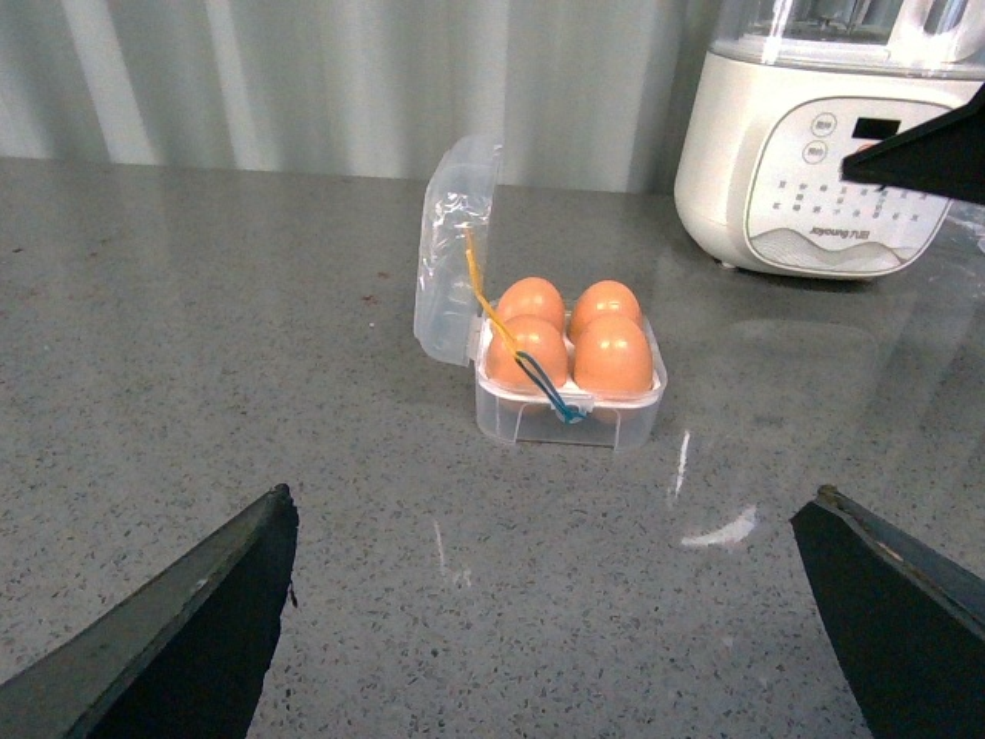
How far must the fingertips go to be at the box at column 453, row 331 (mm)? Answer: Approx. 208 millimetres
